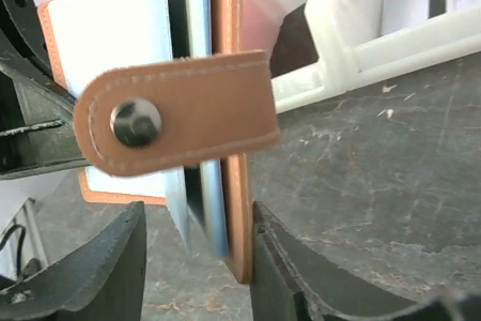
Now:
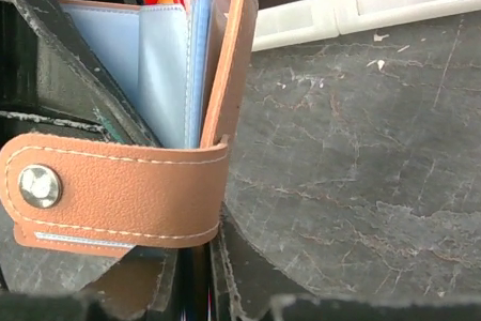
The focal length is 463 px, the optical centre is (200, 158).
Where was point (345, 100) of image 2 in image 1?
[360, 149]
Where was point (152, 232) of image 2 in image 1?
moved
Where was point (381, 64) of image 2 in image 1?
[390, 113]
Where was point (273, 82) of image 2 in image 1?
[296, 140]
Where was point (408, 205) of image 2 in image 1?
[419, 243]
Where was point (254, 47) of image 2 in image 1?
[275, 110]
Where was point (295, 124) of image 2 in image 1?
[317, 176]
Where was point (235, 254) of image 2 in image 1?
on the gripper
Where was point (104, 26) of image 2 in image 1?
moved
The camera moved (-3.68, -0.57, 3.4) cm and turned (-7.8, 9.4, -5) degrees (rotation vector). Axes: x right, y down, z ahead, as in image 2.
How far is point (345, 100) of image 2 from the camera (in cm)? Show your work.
Match in image 1: (360, 149)
Lens distortion: small
Without the rotation = (360, 149) rotated by (7.8, -9.4, 5) degrees = (283, 97)
Shift in x = 283 − 345 = -62 px
Pixels from centre = 283 − 200 = 83 px
Depth = (focal length × move right − pixels from centre × move ahead) ÷ shift = (463 × (-3.68) − 83 × 3.4) ÷ (-62) = (-1703.84 − 282.2) ÷ (-62) = -1986.04 ÷ (-62) = 32.0 cm
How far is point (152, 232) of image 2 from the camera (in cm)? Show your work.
Match in image 1: it moved, so can't triangulate
Depth by eye ≈ 9.5 cm
